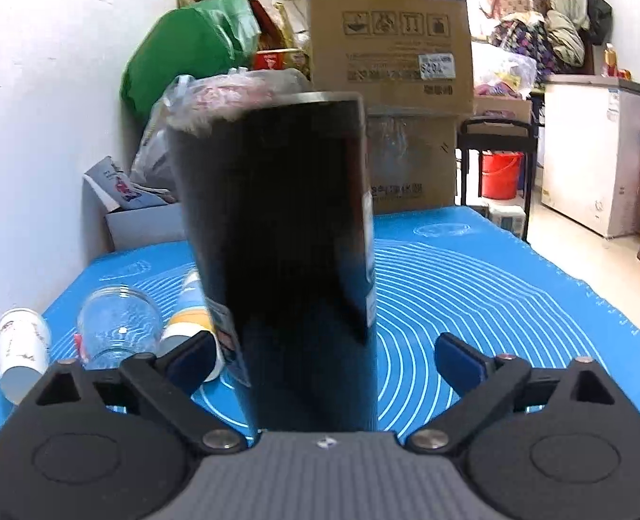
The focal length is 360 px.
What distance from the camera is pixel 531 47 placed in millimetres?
1590

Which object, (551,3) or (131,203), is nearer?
(131,203)

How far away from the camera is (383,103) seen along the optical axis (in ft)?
1.71

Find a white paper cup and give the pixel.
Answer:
(22, 350)

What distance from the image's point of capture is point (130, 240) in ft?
2.17

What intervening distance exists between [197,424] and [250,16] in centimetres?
105.0

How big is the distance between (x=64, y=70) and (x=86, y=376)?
2.251 ft

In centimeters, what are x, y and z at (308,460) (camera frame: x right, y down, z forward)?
(-0.2, 3.5, 5.5)

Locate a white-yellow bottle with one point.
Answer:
(189, 316)

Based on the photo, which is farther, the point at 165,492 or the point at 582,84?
the point at 582,84

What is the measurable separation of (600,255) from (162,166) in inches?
68.29

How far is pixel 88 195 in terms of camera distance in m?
0.59

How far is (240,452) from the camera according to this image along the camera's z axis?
58mm

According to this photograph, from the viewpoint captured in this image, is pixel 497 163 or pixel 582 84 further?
pixel 497 163

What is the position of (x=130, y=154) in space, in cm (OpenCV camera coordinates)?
(-48.8, -27.0, 78.7)

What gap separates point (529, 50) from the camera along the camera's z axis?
1.61m

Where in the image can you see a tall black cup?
(279, 250)

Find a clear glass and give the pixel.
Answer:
(117,321)

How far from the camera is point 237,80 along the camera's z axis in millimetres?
603

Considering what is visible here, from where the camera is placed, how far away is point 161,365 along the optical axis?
10.0 centimetres

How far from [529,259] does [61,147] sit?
2.502 feet
